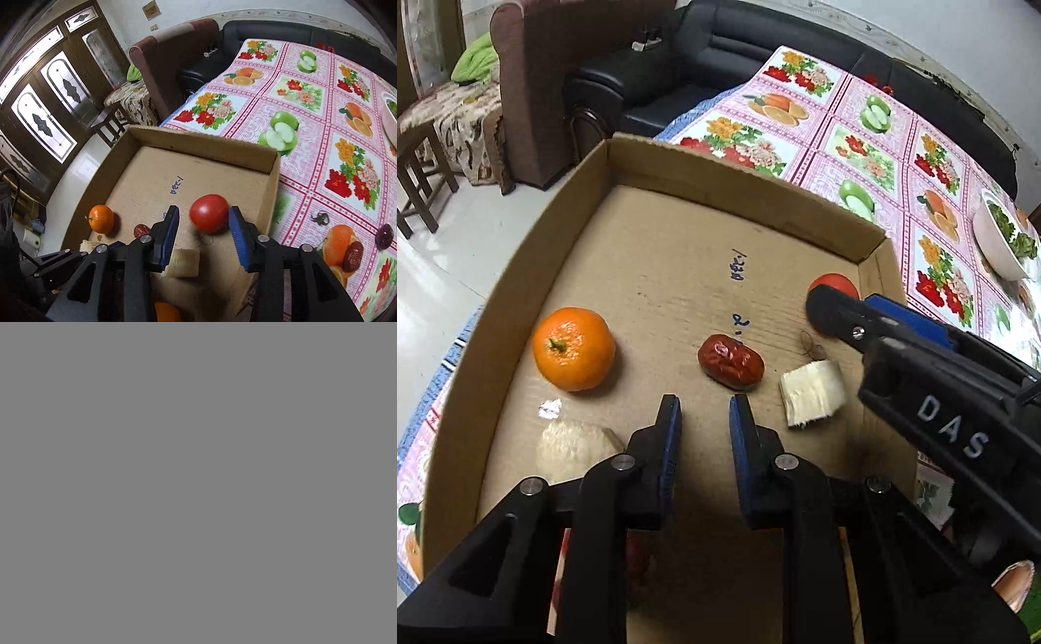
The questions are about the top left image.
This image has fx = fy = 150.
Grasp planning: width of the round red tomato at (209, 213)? Roughly 3.5 centimetres
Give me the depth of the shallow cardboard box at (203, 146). Roughly 16.4 centimetres
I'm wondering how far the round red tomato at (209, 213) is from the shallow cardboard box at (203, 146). Roughly 7.6 centimetres
